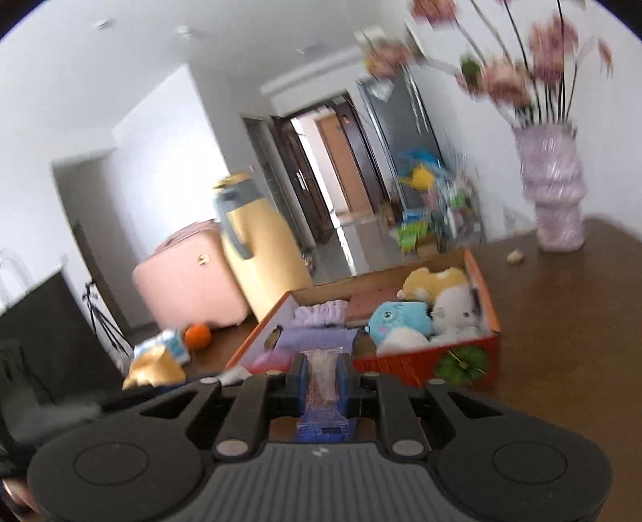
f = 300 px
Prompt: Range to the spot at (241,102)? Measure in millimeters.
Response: 3237

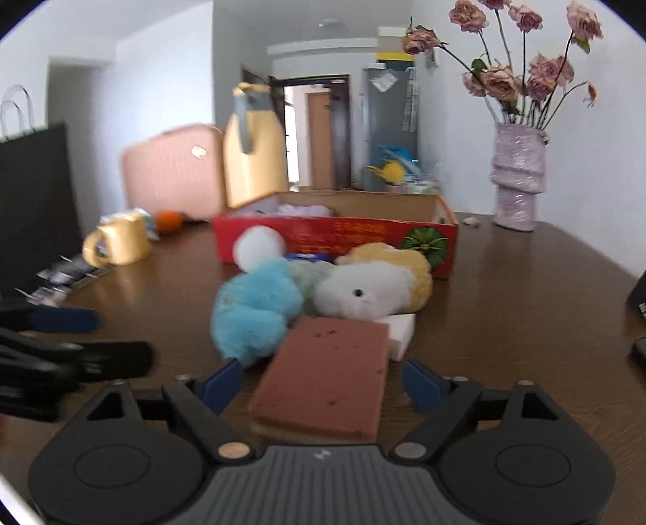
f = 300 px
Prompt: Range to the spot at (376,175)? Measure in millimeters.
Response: 2919

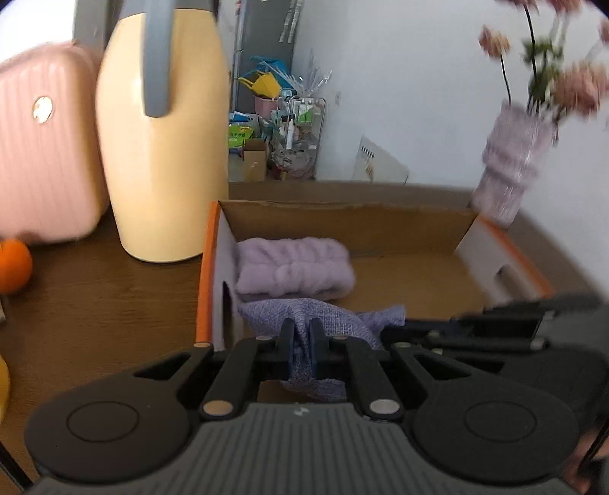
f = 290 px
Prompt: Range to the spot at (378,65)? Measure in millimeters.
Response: 1151

